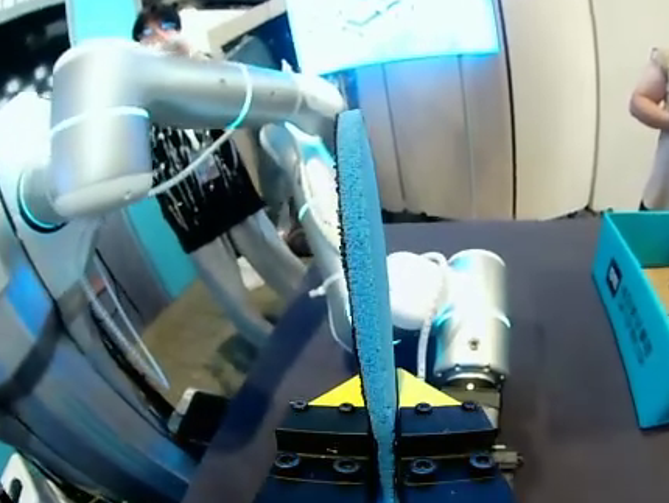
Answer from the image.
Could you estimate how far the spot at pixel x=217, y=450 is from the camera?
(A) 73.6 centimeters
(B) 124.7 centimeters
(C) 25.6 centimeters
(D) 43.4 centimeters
(D) 43.4 centimeters
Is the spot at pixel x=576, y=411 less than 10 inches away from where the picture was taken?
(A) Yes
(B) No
(B) No
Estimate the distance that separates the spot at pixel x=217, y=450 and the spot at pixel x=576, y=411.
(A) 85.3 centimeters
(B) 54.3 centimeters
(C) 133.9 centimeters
(B) 54.3 centimeters
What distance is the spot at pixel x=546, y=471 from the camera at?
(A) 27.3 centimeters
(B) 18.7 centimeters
(A) 27.3 centimeters
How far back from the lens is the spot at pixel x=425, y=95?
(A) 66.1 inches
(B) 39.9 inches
(A) 66.1 inches
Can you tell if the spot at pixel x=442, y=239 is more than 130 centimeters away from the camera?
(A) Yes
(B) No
(B) No
